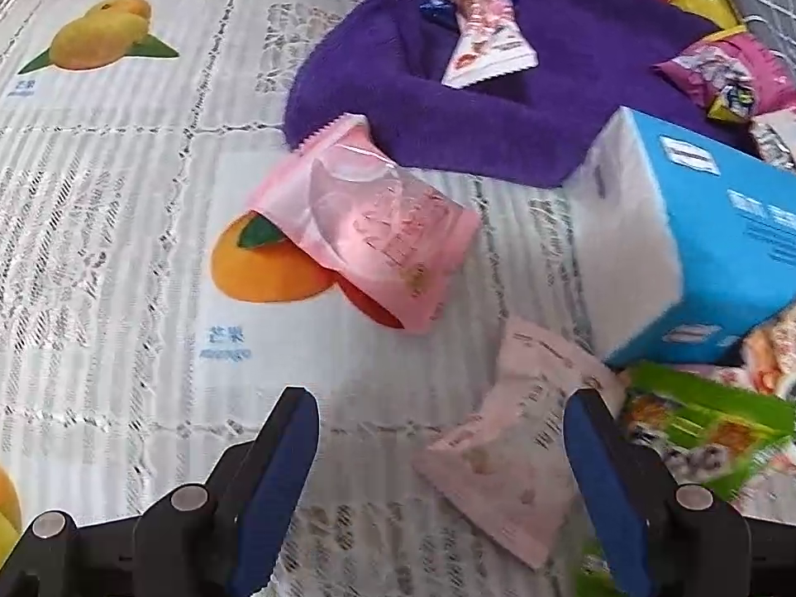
Q1. If the arm was aimed at the pink pack at pixel (364, 218) but stopped at the pink wrapper at pixel (502, 468), on which side of its target did it miss, left or right?
A1. right

Q2. In a horizontally flipped copy of this photo, which side would the pink pack at pixel (364, 218) be on compared with the pink wrapper at pixel (502, 468), right or left?
A2. right

Q3. Which vertical edge of the picture, left or right, is nearest to the purple cloth at pixel (598, 35)?
A3. right

Q4. Is it false that the purple cloth at pixel (598, 35) sits left of the photo's centre?
A4. yes

